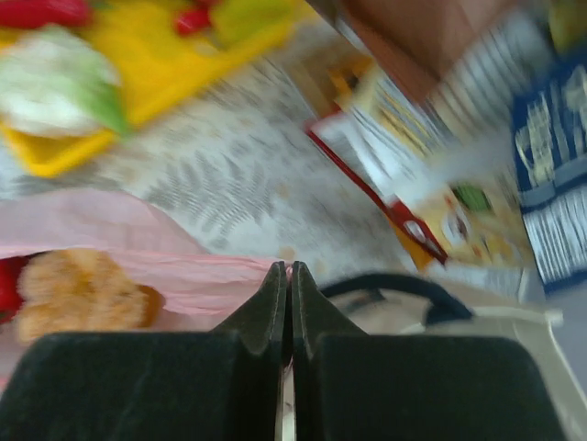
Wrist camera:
Between the spot at pixel <198, 215> and the spot at pixel <526, 134>, the one lying at greater depth is the spot at pixel <198, 215>.
The range from the camera to the spot at pixel <212, 172> is 43.9 centimeters.
The spot at pixel <94, 40> appears at a camera distance of 41.2 centimeters.
